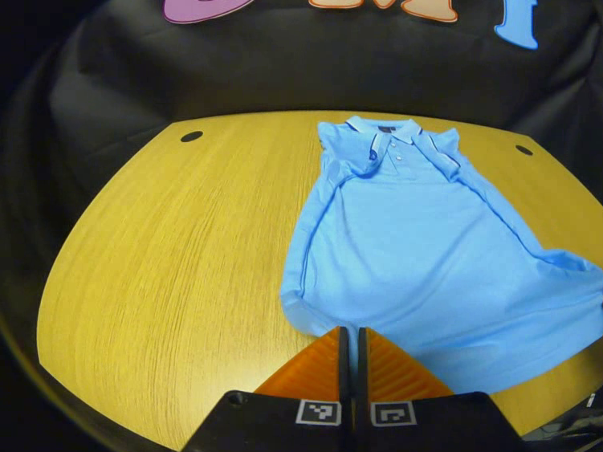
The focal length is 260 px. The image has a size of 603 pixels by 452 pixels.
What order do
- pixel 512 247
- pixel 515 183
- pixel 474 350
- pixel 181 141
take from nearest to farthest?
pixel 474 350 → pixel 512 247 → pixel 515 183 → pixel 181 141

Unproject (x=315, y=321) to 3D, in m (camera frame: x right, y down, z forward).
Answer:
(0.008, 0.084, 0.187)

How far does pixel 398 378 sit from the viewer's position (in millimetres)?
83

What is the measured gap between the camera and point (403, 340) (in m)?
0.185

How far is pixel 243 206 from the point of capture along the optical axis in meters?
0.332

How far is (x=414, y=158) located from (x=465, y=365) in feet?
1.221

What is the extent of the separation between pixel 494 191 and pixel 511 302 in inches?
8.37

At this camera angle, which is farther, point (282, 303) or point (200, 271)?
point (200, 271)

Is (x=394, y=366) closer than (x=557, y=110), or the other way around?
(x=394, y=366)

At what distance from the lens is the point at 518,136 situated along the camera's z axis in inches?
20.20

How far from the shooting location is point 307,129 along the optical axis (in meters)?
0.500

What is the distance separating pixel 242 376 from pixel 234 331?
0.049 metres

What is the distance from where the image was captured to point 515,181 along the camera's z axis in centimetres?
34.7

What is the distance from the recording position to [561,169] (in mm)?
386

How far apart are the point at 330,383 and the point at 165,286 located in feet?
0.761

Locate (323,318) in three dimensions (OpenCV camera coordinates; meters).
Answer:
(0.015, 0.084, 0.194)

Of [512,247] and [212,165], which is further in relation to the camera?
[212,165]

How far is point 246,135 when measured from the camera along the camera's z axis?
0.498 meters

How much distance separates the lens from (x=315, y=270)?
252mm

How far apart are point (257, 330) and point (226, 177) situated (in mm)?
267

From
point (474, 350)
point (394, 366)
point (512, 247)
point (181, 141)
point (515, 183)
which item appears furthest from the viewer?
point (181, 141)

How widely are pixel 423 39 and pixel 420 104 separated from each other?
206 millimetres

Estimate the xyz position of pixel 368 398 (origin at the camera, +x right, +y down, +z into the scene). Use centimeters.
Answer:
(2.0, 7.1, 7.1)
